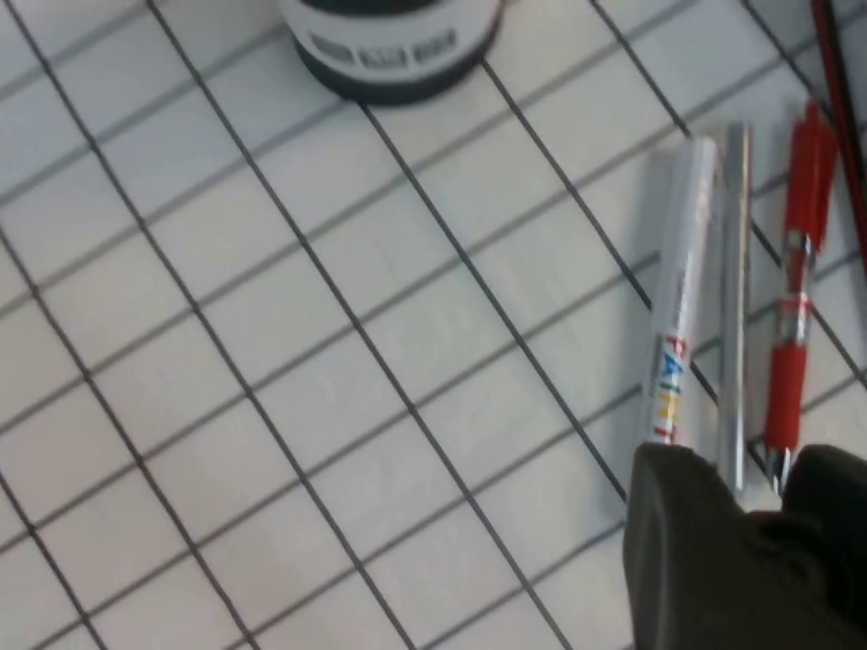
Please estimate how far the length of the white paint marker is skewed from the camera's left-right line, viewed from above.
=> ~80 deg
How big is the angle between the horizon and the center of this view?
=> ~83 deg
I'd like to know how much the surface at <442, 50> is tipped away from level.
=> ~88 deg
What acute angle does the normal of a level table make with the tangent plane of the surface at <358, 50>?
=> ~2 deg
